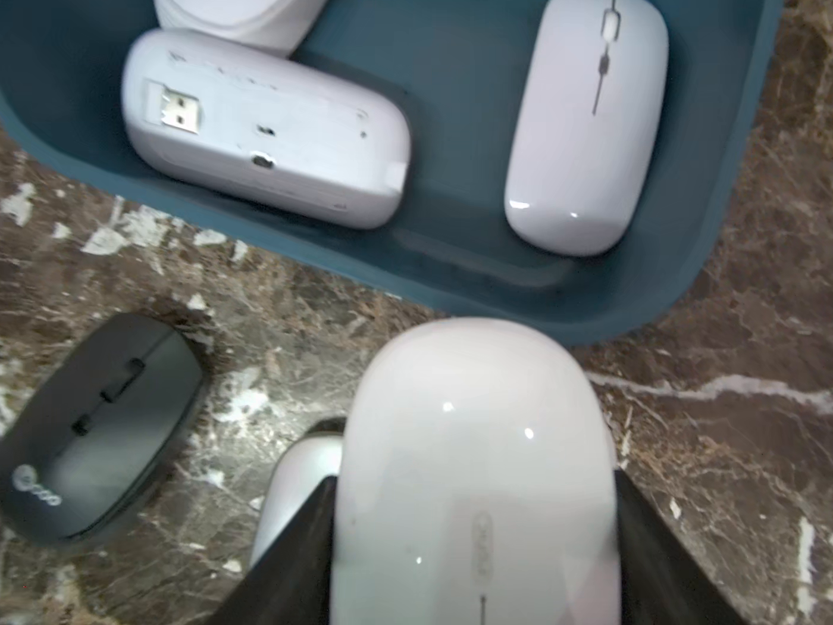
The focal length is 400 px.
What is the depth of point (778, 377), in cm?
18.5
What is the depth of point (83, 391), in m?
0.162
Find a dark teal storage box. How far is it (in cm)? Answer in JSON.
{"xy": [424, 30], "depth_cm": 19.0}
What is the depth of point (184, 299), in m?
0.190
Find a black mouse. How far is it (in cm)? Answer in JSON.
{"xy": [79, 461], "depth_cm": 15.8}
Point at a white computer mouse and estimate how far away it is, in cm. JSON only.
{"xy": [598, 67], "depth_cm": 16.3}
